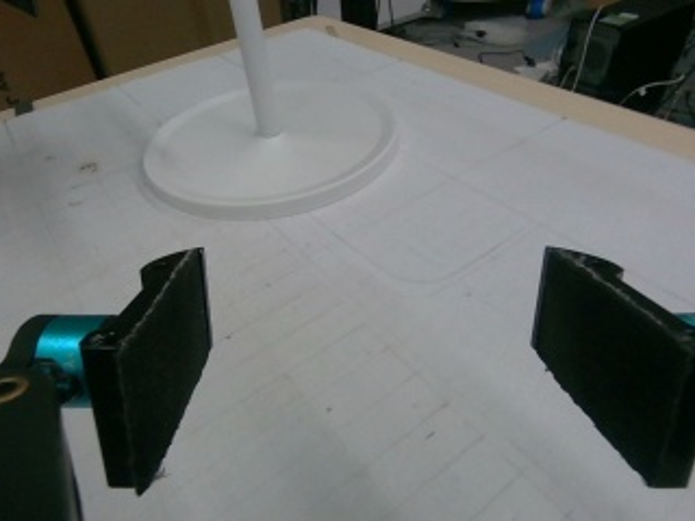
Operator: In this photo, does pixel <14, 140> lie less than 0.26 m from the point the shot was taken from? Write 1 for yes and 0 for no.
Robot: 0
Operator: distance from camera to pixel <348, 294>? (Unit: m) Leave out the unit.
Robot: 0.259
